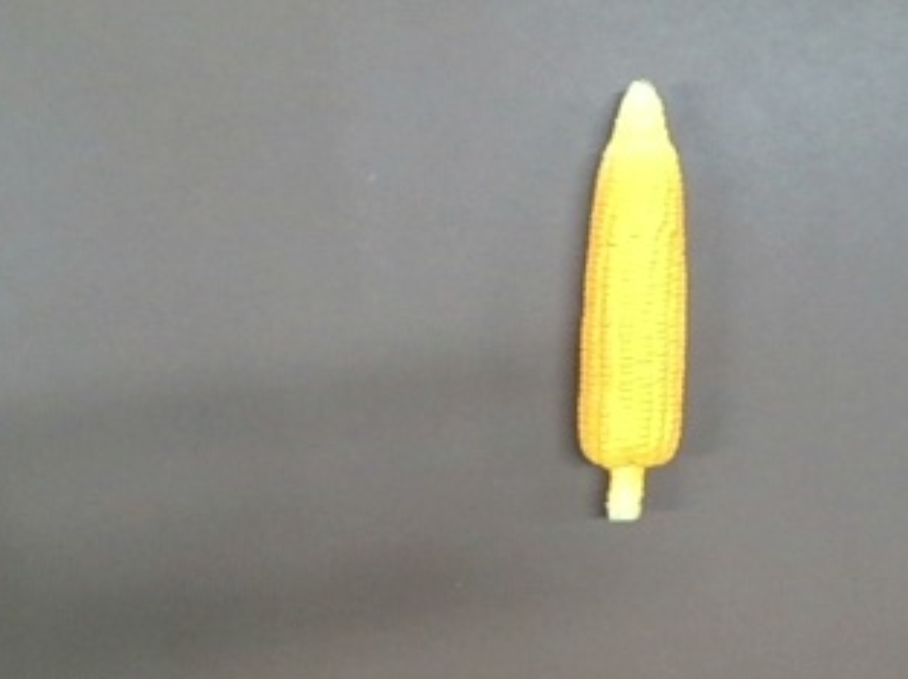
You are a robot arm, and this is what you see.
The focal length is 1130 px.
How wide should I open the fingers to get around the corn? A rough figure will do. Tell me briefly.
48 millimetres or so.
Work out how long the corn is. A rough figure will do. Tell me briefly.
Probably 208 millimetres.
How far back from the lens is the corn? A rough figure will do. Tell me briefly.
Looks like 533 millimetres.
